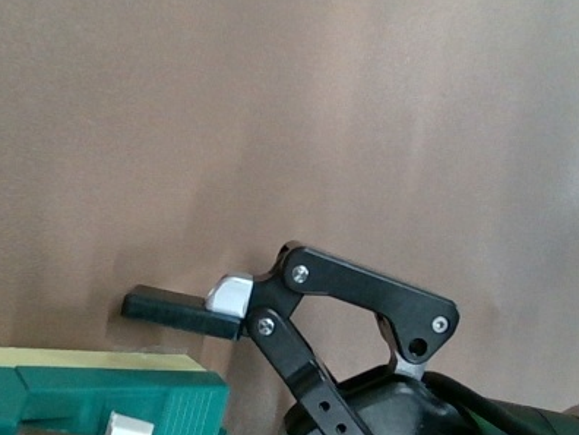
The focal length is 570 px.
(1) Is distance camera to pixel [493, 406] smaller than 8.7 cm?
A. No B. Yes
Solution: A. No
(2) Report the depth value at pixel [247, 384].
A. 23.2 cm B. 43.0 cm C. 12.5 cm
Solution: A. 23.2 cm
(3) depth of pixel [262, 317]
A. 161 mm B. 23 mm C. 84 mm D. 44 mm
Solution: A. 161 mm
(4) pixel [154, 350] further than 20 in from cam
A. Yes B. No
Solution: B. No
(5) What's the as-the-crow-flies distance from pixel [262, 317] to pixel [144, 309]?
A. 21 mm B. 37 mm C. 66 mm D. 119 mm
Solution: B. 37 mm
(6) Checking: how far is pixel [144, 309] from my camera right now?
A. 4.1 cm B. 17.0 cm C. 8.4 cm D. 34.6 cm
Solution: B. 17.0 cm
